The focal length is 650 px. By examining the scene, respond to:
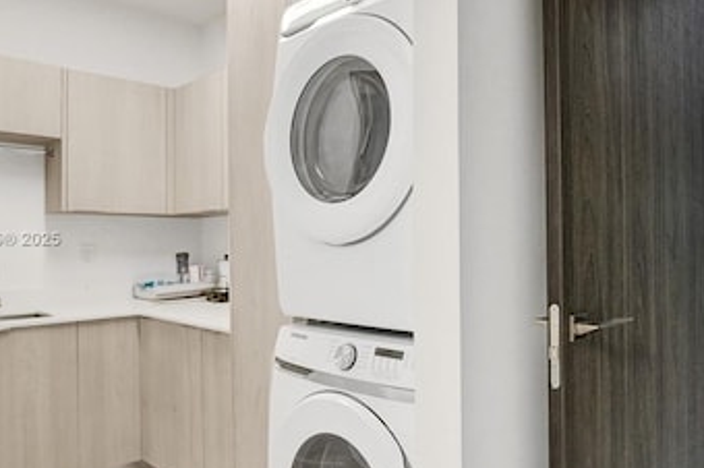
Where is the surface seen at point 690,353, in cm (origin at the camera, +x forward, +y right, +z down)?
(164, 91, 32)

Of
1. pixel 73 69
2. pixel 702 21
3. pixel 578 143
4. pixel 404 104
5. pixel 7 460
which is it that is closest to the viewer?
pixel 578 143

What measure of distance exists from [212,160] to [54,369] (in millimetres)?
1149

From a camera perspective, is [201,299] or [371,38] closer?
[371,38]

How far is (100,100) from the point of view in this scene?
11.3 ft

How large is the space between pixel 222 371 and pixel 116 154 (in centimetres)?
147

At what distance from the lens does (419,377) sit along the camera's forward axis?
1320mm

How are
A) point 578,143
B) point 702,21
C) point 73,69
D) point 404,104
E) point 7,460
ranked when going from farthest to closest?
1. point 73,69
2. point 7,460
3. point 702,21
4. point 404,104
5. point 578,143

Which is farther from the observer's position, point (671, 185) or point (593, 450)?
point (671, 185)

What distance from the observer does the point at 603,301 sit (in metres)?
1.31

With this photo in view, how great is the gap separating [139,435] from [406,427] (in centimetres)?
219

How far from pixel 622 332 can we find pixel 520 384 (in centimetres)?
25

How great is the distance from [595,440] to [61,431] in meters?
2.53

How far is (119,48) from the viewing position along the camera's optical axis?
3.84 m

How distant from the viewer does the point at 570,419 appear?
123 centimetres

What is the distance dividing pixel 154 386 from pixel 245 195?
129 cm

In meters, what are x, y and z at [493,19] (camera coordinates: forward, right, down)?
(1.31, 0.29, -0.44)

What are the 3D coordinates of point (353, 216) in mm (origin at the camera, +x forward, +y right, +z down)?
(1600, 9, -42)

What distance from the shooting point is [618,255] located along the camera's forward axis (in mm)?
1357

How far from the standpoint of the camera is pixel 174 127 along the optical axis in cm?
364

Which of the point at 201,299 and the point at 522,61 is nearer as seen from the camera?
the point at 522,61

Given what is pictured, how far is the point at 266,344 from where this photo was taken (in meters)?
2.19

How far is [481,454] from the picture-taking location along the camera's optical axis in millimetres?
1264
